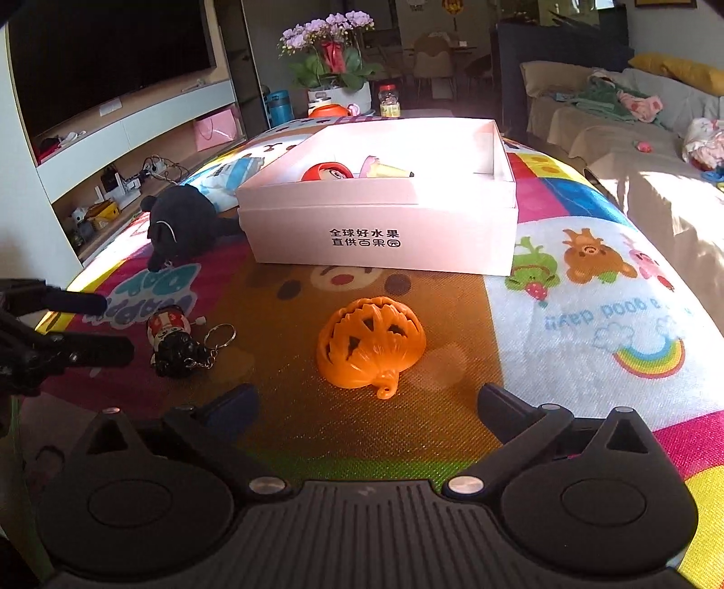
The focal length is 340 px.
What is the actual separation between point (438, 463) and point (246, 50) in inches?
127.99

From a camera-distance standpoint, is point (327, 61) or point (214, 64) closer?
point (327, 61)

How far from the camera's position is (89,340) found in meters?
0.13

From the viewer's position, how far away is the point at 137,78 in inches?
52.40

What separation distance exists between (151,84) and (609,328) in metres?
2.42

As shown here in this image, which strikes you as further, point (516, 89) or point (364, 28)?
point (516, 89)

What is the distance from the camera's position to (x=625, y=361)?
144 mm

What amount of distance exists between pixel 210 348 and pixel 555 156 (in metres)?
1.59

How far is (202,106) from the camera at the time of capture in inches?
73.50

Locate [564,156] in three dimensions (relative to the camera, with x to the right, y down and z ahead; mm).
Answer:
(839, -630, 1143)

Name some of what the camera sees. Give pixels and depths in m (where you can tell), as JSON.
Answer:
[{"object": "large white cardboard box", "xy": [380, 218], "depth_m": 0.214}, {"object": "yellowish cone", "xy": [392, 171]}, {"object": "black plush animal", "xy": [179, 227], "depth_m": 0.269}, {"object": "orange plastic pumpkin", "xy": [371, 342], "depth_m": 0.157}, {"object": "red round toy", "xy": [327, 172]}, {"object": "colourful play mat", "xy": [588, 326], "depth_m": 0.169}]

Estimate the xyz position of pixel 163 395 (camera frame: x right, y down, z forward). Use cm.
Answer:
(-12.8, 5.7, 17.9)

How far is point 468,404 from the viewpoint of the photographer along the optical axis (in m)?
0.15

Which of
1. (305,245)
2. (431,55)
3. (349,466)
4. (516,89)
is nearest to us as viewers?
(349,466)

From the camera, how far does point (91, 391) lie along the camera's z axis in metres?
0.19

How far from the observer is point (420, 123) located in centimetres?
33.3

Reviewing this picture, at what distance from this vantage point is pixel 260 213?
0.24m

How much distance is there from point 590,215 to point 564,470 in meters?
0.28
